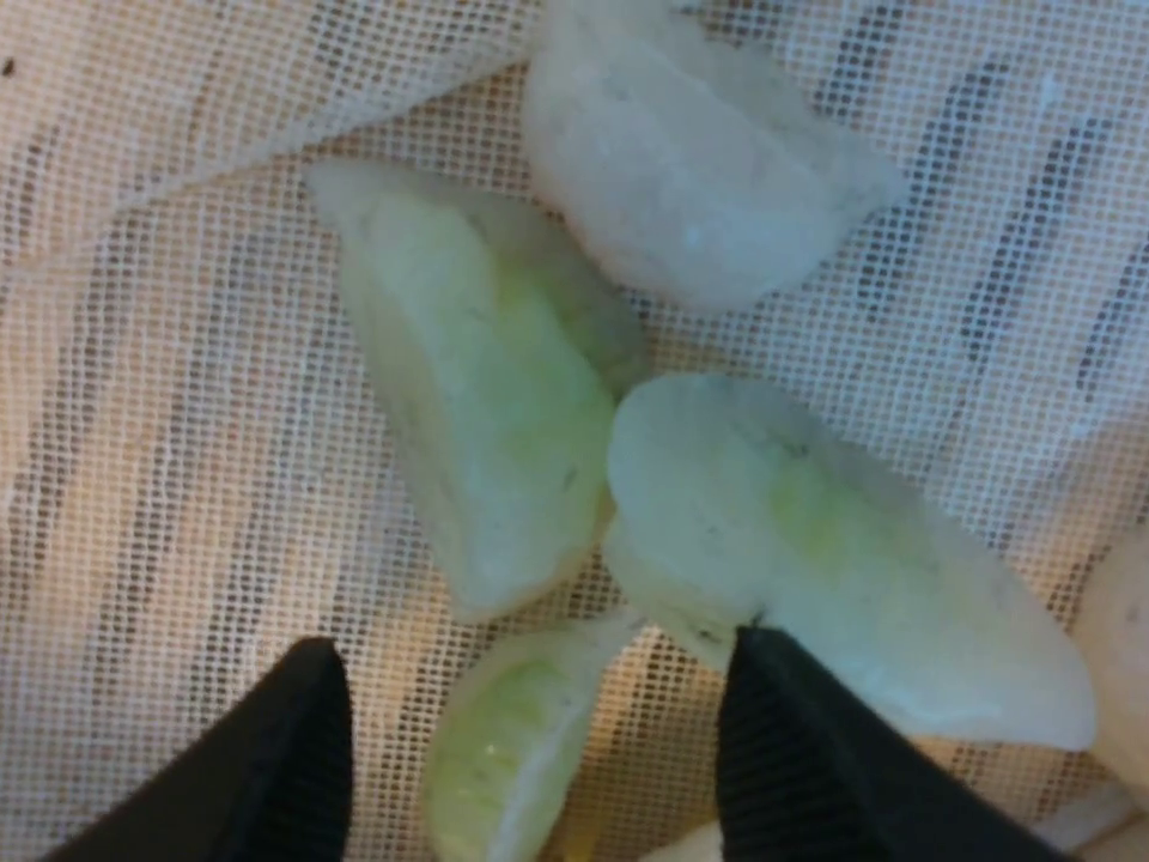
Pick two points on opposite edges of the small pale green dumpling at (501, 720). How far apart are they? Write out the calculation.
Physical span ~ 2.0 cm
Edge pixels: (448, 698), (582, 755)
Apparent span = sqrt((582 - 448)**2 + (755 - 698)**2) = 146 px
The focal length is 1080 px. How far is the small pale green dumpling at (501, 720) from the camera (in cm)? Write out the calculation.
Depth = focal length * physical span / apparent span = 1080 * 2.0 / 146 = 14.8 cm
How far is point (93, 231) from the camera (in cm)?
14.0
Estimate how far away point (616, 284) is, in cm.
13.5
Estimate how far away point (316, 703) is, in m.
0.099
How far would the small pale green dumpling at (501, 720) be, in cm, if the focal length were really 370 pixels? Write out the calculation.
Depth = focal length * physical span / apparent span = 370 * 2.0 / 146 = 5.1 cm
